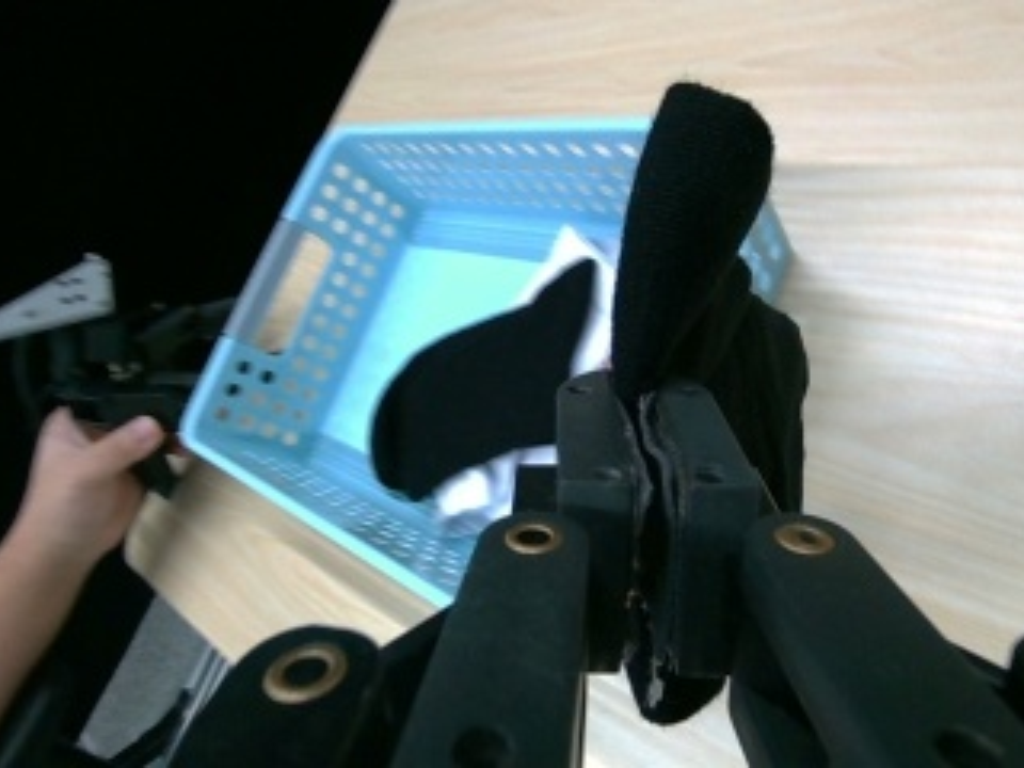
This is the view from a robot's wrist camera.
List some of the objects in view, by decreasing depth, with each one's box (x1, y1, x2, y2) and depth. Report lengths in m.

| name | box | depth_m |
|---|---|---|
| light blue plastic basket | [182, 118, 794, 605] | 0.465 |
| white cloth | [432, 227, 618, 531] | 0.340 |

